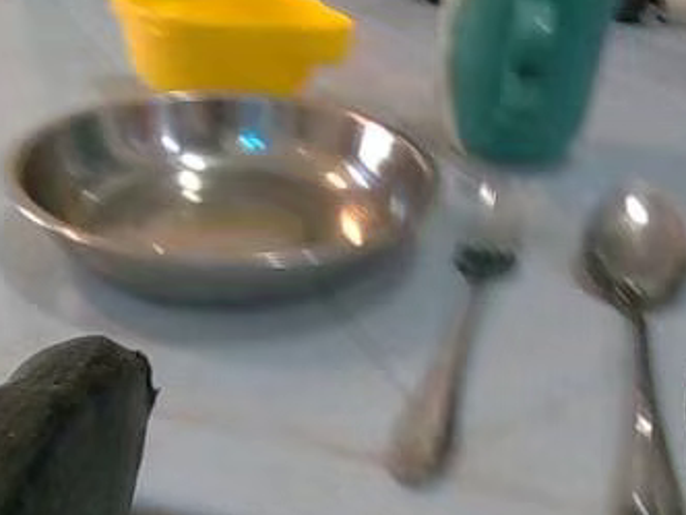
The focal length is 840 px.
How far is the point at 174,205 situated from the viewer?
0.341 m

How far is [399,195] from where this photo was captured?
0.333 m

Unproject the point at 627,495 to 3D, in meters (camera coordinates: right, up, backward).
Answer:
(0.074, -0.062, -0.214)

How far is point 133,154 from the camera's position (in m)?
0.363

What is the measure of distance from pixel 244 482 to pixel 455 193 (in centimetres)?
20.3

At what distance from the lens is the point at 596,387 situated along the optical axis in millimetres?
257

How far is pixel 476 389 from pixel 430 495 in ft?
0.162

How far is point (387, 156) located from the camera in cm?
35.4

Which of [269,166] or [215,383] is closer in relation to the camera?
[215,383]

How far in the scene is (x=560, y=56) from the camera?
0.371m

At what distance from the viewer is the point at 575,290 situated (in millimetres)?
310

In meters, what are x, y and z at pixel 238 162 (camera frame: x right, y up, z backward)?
(-0.047, 0.042, -0.377)

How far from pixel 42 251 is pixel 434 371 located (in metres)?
0.153

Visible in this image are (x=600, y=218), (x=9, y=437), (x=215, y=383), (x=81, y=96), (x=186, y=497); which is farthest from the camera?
(x=81, y=96)

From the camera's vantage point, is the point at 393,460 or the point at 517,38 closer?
the point at 393,460

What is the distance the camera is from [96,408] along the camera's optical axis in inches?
3.18

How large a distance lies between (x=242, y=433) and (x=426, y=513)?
5.6cm

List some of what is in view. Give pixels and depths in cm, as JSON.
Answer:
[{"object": "spoon", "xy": [641, 360], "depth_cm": 27.0}]
